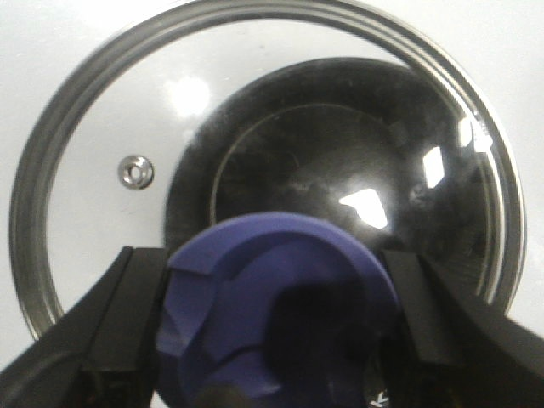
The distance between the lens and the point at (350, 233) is 25.7cm.
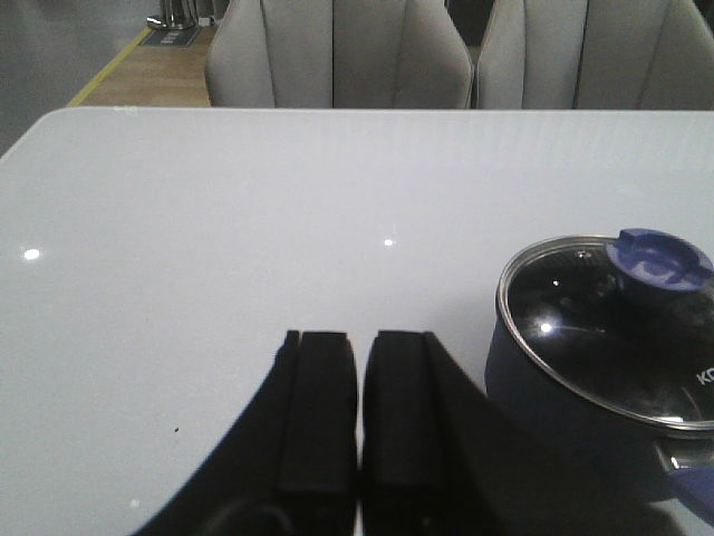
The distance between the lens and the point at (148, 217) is 59.1cm.
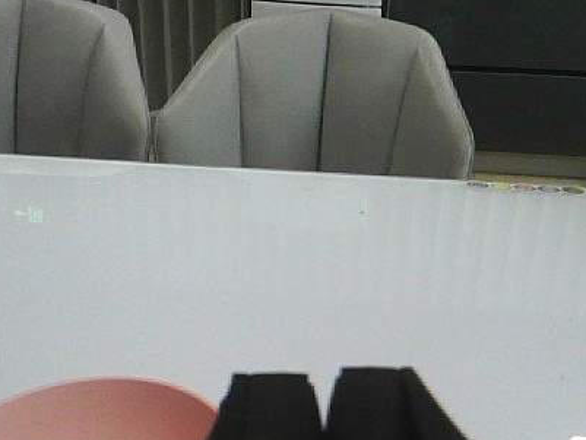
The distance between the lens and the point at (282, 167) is 119.4cm.
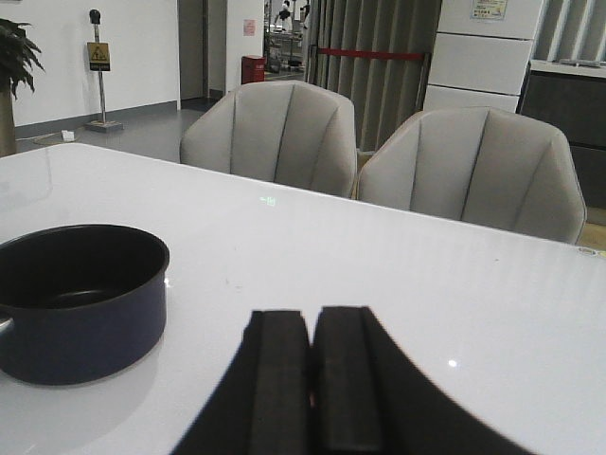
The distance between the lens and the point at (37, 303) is 49.9cm.
